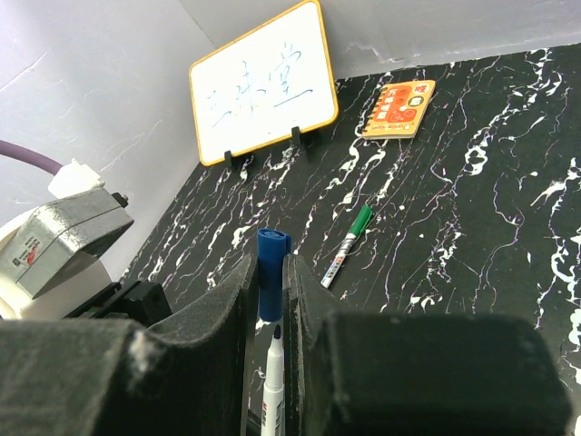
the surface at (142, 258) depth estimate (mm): 689
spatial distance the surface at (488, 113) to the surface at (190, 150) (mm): 592
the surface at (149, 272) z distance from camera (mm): 650
